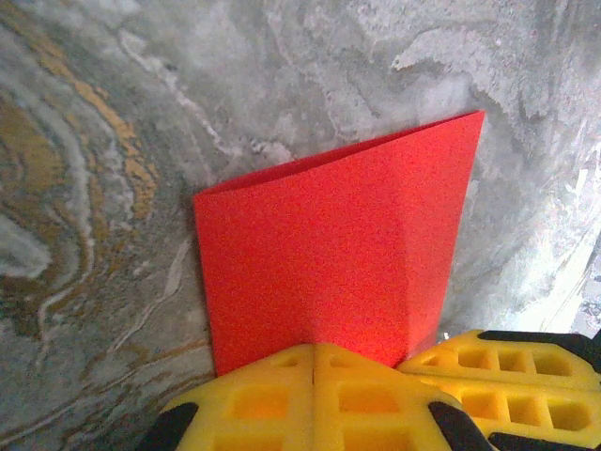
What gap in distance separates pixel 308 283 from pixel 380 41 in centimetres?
5.2

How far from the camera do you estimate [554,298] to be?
1.229 ft

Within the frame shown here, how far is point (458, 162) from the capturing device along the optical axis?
114 mm

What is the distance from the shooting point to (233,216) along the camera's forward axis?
6.1 centimetres

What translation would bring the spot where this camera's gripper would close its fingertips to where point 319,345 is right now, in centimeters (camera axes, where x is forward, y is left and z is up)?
(-0.6, -0.2, 0.7)

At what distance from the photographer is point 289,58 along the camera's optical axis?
0.060 m

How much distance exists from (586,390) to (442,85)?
10.1cm

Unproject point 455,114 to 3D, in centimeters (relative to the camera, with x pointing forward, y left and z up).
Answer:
(10.4, -4.3, 3.2)

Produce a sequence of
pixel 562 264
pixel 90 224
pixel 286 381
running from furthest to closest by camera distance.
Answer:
pixel 562 264 > pixel 286 381 > pixel 90 224

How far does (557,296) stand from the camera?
38.6 centimetres

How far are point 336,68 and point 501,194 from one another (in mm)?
117

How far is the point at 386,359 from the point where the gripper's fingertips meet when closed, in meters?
0.045

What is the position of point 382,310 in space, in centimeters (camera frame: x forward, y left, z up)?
(11.2, -2.4, -2.6)

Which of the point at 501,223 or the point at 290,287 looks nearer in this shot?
the point at 290,287

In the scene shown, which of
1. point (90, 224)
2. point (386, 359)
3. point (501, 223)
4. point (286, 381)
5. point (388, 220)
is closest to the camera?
point (90, 224)

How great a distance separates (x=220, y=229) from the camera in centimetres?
6.0

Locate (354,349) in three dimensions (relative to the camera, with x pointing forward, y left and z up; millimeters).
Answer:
(108, -14, -36)

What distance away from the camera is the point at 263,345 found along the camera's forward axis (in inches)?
3.10

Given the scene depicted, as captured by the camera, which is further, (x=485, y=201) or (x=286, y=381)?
(x=485, y=201)

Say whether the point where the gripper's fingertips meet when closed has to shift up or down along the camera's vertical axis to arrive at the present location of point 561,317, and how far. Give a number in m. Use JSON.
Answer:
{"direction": "down", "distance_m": 0.084}

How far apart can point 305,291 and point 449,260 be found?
7.7 centimetres

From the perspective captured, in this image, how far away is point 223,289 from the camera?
0.066 meters

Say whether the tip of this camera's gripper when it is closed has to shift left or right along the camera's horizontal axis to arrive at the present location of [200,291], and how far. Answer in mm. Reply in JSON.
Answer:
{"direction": "left", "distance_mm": 19}

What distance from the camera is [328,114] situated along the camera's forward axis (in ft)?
0.230

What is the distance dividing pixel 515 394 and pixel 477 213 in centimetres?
6.4

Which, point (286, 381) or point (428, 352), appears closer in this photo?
point (286, 381)

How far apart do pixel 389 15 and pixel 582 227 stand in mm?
370
